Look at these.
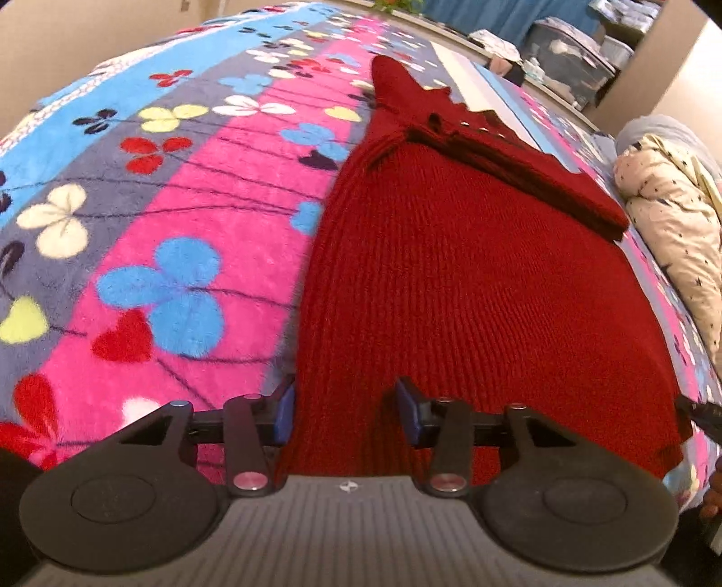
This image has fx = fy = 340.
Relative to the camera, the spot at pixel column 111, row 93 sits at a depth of 25 cm.
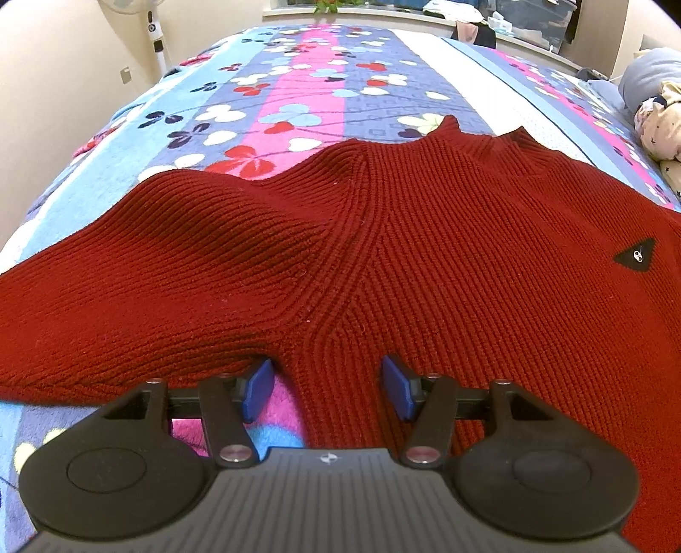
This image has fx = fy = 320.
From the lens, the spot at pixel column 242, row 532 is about 4 cm away.
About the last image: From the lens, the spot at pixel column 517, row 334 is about 15 cm away.
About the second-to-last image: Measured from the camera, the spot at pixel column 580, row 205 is 37 cm away.
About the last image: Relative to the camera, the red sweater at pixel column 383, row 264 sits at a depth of 18 cm.
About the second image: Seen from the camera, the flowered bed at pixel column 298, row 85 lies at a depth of 43 cm.
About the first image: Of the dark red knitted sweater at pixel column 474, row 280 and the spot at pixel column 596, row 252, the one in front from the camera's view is the dark red knitted sweater at pixel column 474, row 280.
